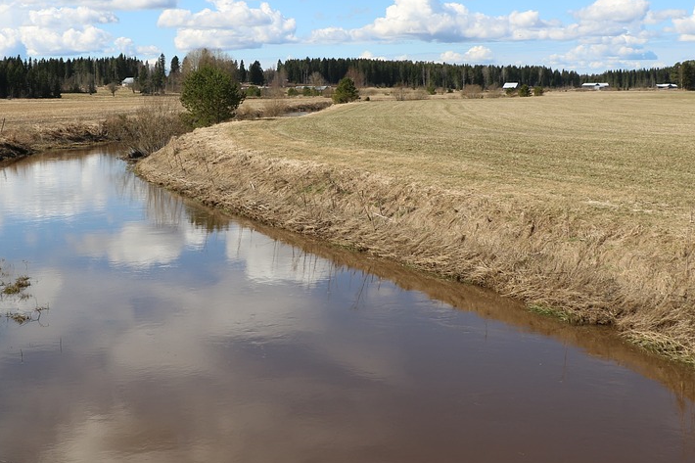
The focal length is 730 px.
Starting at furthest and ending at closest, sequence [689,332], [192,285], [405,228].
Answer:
1. [405,228]
2. [192,285]
3. [689,332]

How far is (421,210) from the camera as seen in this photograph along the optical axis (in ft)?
72.6

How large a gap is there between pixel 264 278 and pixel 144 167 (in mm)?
23194

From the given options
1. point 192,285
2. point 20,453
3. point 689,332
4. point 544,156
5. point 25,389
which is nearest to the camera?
point 20,453

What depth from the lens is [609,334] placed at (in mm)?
15272

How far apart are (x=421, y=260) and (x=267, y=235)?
6.80 meters

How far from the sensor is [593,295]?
1615 cm

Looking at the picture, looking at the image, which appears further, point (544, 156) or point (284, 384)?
point (544, 156)

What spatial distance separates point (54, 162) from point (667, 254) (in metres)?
36.9

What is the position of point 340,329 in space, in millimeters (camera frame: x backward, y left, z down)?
(-15397, 193, 1983)

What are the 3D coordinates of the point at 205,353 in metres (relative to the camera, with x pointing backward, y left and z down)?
(-13.67, 2.67, 2.27)

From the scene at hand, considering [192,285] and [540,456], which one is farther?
[192,285]

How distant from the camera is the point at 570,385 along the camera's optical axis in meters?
13.1

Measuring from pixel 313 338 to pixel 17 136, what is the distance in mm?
43287

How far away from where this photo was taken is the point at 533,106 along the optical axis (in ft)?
268

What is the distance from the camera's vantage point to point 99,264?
64.9ft

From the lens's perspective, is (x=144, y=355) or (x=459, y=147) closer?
(x=144, y=355)

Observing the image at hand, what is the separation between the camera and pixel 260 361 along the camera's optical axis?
44.2ft

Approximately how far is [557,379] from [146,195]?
2315 cm

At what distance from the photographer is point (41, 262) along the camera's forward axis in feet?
64.7

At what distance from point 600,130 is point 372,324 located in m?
33.9

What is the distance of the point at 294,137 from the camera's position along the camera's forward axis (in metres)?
40.7

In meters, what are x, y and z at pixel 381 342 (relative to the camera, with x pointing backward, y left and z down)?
(-14.77, -0.61, 2.13)
